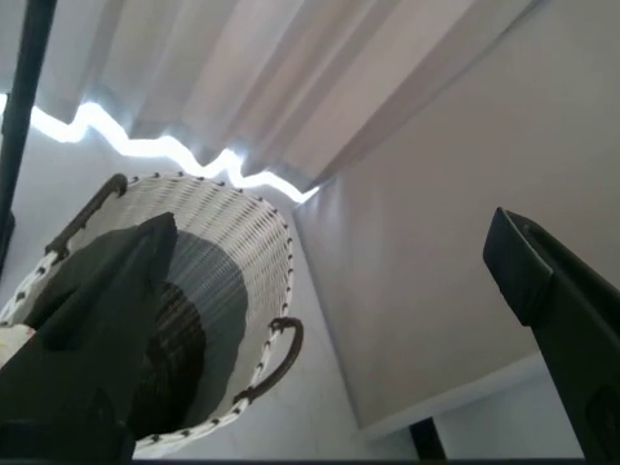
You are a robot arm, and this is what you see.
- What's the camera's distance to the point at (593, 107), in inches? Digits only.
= 36.8
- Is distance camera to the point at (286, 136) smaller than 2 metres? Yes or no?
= Yes.
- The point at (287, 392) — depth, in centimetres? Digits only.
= 110.4
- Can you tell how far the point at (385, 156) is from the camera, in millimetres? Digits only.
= 1284
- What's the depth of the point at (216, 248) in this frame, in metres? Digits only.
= 0.794
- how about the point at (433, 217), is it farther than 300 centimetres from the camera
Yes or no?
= No.
